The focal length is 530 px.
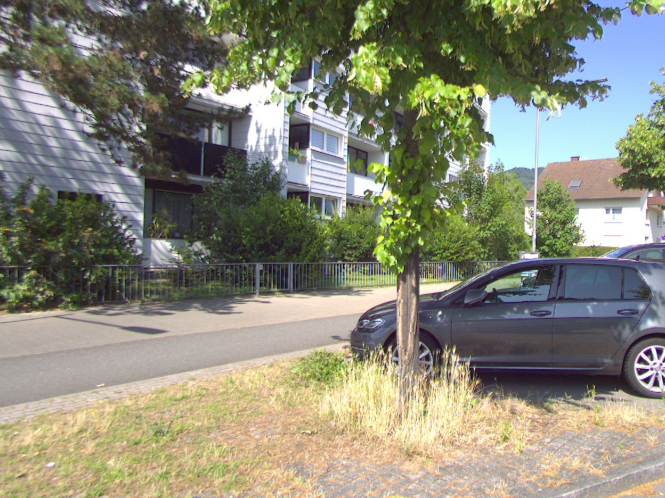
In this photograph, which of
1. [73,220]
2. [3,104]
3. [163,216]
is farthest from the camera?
[163,216]

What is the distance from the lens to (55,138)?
15.7m

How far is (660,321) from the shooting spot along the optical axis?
17.1ft

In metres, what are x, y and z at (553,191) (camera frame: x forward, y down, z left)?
(37.57, -4.12, -16.39)

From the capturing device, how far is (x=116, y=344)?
755 centimetres

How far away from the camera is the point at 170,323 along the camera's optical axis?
9.20 metres

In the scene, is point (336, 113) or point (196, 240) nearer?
point (336, 113)

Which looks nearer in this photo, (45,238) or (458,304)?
(458,304)

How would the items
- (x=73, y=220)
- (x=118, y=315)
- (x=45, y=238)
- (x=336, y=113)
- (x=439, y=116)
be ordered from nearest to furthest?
(x=439, y=116)
(x=336, y=113)
(x=118, y=315)
(x=45, y=238)
(x=73, y=220)

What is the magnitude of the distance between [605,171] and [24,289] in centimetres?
5760

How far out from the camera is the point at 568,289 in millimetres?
5600

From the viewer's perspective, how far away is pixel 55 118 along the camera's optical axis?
15.7 m

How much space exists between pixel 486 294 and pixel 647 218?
177 ft

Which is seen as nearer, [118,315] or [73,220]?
[118,315]

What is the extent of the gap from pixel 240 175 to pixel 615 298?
13230 millimetres

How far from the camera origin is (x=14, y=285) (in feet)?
32.7

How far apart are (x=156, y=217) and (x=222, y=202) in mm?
2876

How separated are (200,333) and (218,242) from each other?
688 centimetres

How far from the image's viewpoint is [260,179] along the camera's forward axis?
16993 millimetres

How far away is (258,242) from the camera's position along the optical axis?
14571mm

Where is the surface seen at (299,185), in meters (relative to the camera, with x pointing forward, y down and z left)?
(20.58, -2.34, 1.22)

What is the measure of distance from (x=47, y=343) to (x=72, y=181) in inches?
385

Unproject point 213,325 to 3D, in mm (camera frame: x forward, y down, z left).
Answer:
(9121, 1240, 1962)
